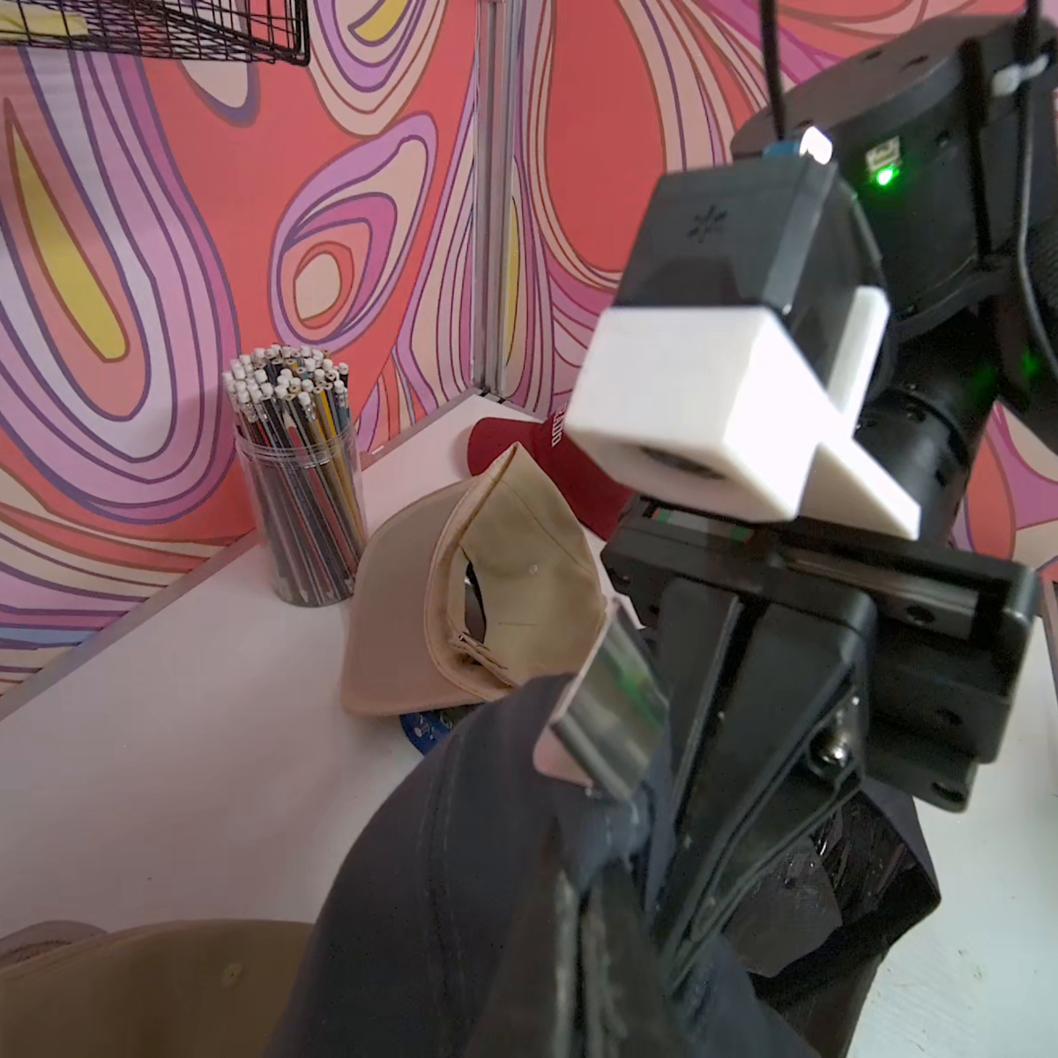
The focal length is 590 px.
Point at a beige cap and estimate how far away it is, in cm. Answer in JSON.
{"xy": [499, 523], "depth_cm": 48.8}
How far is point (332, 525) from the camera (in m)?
0.47
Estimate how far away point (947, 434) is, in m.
0.17
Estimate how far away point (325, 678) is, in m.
0.46
